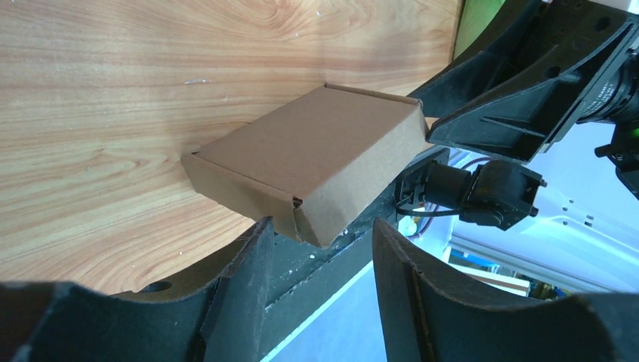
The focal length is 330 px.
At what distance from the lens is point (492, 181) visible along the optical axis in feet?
1.406

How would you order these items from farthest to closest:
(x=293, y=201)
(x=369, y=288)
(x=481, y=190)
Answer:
(x=369, y=288), (x=481, y=190), (x=293, y=201)

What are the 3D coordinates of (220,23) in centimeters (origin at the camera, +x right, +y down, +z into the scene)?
(-5.7, -8.7, 17.5)

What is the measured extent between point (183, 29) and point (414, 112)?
0.454ft

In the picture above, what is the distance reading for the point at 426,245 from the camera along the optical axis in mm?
646

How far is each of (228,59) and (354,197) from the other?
107 mm

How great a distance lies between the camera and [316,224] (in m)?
0.144

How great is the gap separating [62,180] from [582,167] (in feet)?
2.575

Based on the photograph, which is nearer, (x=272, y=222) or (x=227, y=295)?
(x=227, y=295)

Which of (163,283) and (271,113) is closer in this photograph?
(163,283)

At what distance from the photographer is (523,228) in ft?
1.434

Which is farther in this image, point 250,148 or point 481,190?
point 481,190

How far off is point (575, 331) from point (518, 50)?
26.0cm

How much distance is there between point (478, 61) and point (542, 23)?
47 mm

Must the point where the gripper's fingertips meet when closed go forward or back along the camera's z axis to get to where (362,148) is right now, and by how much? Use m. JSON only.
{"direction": "forward", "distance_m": 0.021}

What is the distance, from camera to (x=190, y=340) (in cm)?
5.7

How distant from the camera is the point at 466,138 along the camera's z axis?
0.219 metres

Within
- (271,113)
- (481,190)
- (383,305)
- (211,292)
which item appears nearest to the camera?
(211,292)

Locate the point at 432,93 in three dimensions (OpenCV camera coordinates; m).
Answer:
(0.079, -0.067, 0.240)

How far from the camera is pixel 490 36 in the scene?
231 mm

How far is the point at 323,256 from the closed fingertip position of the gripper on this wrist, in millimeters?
190

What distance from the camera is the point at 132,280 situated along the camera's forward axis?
17.6 cm

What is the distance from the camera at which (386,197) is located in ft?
1.384

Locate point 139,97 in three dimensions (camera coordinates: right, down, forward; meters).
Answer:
(-0.088, -0.041, 0.153)

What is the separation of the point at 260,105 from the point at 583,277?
0.767m

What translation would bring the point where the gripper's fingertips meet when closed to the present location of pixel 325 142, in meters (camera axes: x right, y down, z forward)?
(0.001, -0.041, 0.030)

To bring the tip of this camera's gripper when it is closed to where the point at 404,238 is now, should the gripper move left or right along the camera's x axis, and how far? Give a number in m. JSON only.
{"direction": "right", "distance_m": 0.029}
